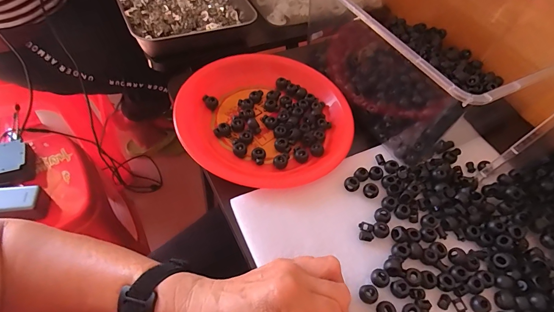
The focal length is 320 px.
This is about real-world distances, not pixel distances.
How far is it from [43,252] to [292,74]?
1.206 ft

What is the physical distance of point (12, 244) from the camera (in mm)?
301

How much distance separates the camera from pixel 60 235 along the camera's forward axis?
0.314m

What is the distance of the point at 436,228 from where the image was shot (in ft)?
1.180

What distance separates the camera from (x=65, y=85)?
761mm

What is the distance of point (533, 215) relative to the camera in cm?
36.6

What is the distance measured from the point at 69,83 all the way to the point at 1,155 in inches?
8.43

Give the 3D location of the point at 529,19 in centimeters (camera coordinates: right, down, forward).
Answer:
(36.7, -19.9, 46.6)

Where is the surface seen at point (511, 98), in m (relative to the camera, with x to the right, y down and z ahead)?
(0.367, -0.090, 0.502)

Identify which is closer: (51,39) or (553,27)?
(553,27)

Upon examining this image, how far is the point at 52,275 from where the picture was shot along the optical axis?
0.946 feet

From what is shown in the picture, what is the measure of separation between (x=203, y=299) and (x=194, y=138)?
0.195m

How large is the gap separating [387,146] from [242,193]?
20.5cm

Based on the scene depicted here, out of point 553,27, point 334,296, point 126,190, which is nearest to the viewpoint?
point 334,296

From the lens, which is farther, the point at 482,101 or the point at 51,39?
the point at 51,39

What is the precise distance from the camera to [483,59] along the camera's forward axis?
0.538 metres

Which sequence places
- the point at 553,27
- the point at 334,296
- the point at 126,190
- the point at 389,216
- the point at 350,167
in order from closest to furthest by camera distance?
the point at 334,296, the point at 389,216, the point at 350,167, the point at 553,27, the point at 126,190

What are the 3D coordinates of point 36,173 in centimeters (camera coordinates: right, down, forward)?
(-52.2, 3.8, 69.3)

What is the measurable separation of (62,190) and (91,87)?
0.867ft

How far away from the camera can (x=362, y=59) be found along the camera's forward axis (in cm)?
48.4

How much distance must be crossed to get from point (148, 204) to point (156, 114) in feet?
1.226

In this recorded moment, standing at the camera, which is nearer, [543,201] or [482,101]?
[482,101]

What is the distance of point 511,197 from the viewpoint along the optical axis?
0.372 metres
